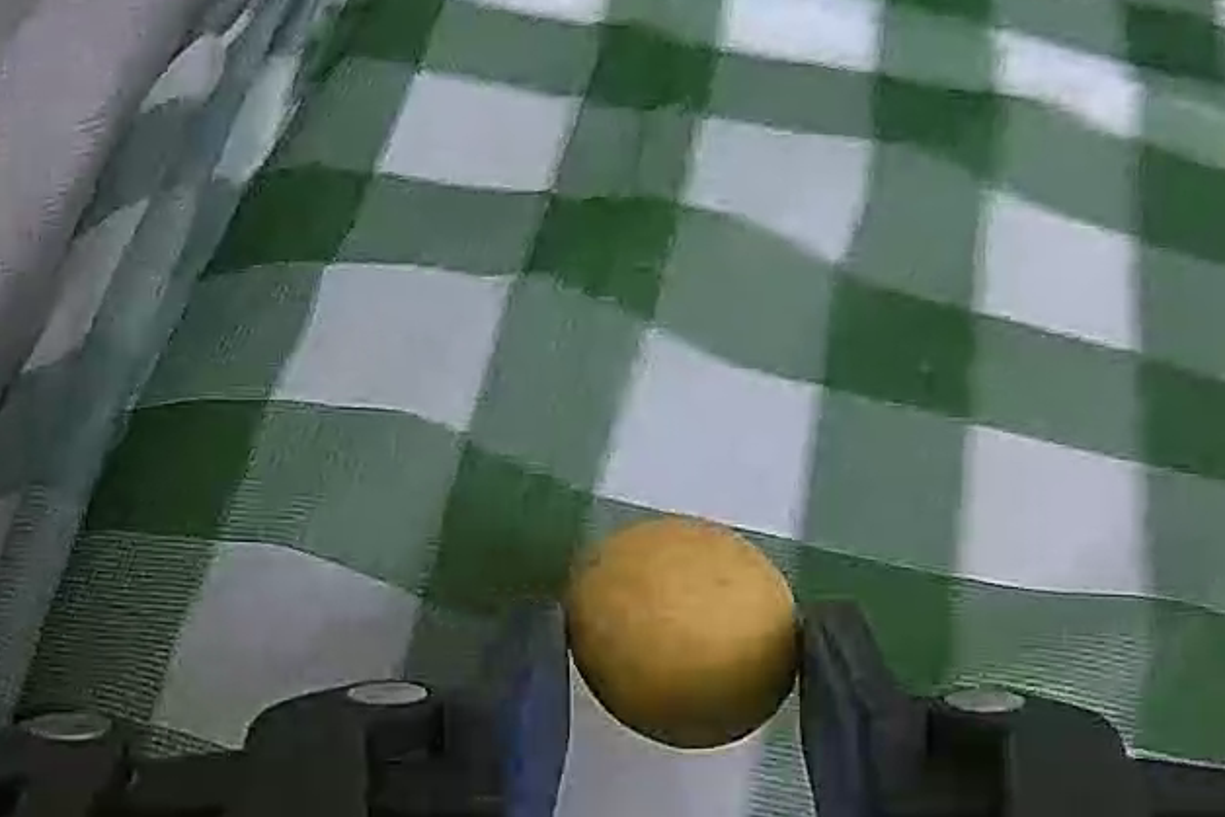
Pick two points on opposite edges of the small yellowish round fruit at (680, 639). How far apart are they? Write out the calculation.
Real size ≈ 2.3 cm
Opposite edges: (680, 519), (680, 747)
Apparent size = 747 - 519 = 228 px
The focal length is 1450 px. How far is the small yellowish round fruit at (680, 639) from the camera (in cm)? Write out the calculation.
Distance from the camera = focal length × real size / apparent size = 1450 × 2.3 / 228 = 14.6 cm
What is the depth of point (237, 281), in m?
0.248
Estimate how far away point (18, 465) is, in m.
0.202
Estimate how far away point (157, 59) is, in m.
0.247
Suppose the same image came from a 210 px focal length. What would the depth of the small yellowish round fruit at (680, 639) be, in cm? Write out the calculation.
Distance from the camera = focal length × real size / apparent size = 210 × 2.3 / 228 = 2.1 cm
